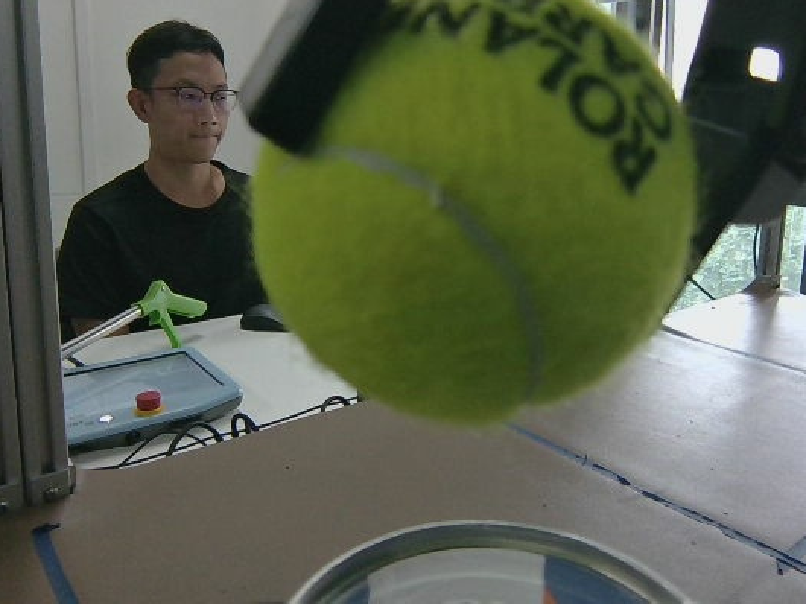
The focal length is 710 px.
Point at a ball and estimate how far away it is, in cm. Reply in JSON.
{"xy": [475, 242], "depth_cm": 14.7}
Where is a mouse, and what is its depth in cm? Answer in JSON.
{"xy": [262, 315], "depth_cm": 130.1}
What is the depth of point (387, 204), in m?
0.147
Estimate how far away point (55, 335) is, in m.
0.512
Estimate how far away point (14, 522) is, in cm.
50.0
